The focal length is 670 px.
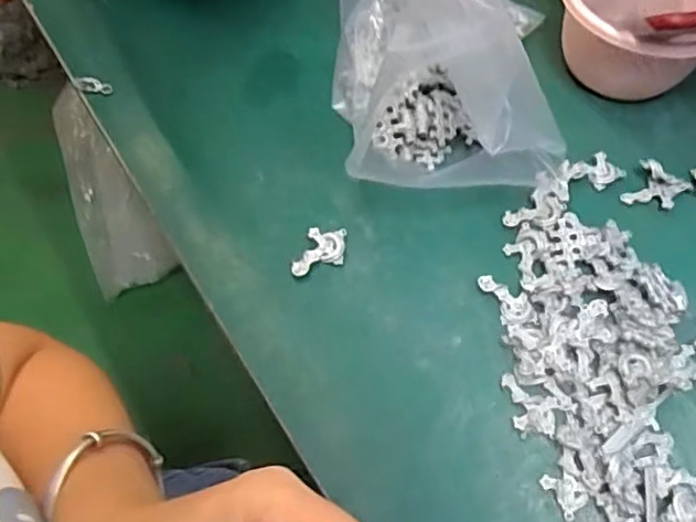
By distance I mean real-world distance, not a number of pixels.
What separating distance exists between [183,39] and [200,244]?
0.816 ft

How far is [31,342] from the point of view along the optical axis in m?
0.38

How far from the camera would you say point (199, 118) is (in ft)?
1.96

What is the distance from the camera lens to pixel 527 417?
442 millimetres

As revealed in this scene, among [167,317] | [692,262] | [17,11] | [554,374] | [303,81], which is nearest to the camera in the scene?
[554,374]

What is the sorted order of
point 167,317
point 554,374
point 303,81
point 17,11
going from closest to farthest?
1. point 554,374
2. point 303,81
3. point 167,317
4. point 17,11

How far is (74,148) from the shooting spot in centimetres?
136.3

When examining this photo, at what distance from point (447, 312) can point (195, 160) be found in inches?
9.84

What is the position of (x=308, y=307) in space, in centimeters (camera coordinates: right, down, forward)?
(-2.9, 3.4, 48.9)

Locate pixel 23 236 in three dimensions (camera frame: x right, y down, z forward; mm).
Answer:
(-672, -51, 1394)

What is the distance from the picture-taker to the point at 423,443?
0.43m

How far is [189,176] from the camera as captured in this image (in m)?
0.56

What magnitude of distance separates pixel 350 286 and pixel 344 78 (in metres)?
0.20

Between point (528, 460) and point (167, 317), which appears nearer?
point (528, 460)

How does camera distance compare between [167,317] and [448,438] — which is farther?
[167,317]

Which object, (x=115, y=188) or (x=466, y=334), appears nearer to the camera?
(x=466, y=334)

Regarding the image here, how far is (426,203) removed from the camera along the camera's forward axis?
1.782 feet

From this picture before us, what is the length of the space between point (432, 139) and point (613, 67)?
172mm

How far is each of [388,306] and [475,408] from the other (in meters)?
0.10

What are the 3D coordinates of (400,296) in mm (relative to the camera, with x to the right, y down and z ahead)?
(40, 26, 499)

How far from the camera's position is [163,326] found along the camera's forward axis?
1260mm

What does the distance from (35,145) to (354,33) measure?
1083 mm

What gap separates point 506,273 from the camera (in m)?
0.51
